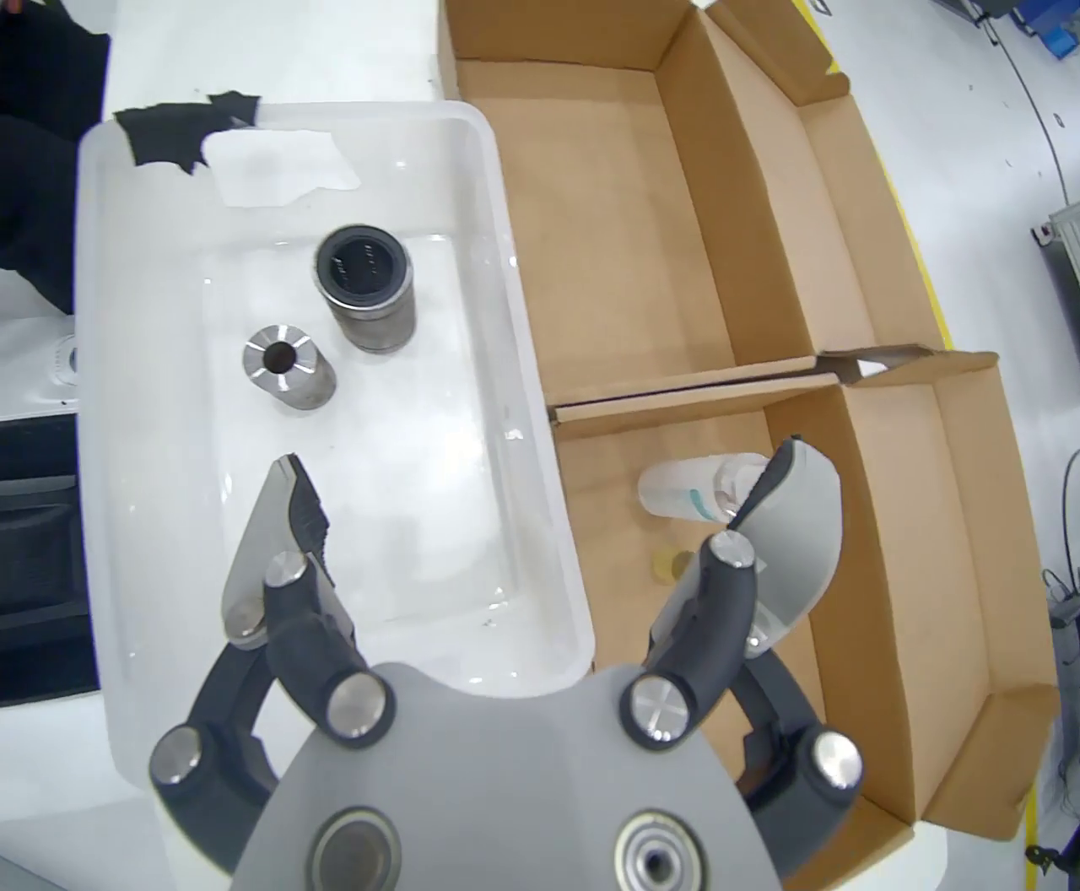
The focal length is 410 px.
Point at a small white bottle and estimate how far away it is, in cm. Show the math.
Position in the image: (687, 494)
Opposite edges: (702, 457), (702, 522)
Span in the image = 522 - 457 = 65 px
True span ≈ 3.7 cm
Depth = focal length * true span / span in the image = 410 * 3.7 / 65 = 23.3 cm
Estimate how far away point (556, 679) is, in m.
0.18
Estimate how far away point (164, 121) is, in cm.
17.3
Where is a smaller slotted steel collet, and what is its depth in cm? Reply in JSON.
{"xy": [284, 365], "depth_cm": 22.3}
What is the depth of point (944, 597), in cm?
29.3
